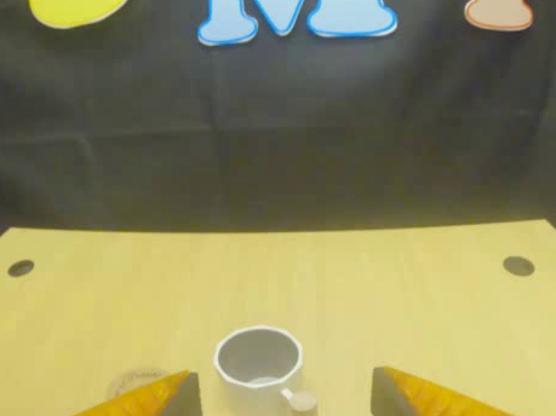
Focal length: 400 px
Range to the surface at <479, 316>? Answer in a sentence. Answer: The surface at <479, 316> appears at a camera distance of 46.5cm.
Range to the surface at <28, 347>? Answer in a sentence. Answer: The surface at <28, 347> appears at a camera distance of 43.5cm.
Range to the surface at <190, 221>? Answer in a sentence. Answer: The surface at <190, 221> appears at a camera distance of 82.5cm.
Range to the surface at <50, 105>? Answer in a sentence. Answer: The surface at <50, 105> appears at a camera distance of 70.5cm.
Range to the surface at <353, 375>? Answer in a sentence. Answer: The surface at <353, 375> appears at a camera distance of 40.6cm.
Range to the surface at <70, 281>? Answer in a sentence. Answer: The surface at <70, 281> appears at a camera distance of 58.5cm.
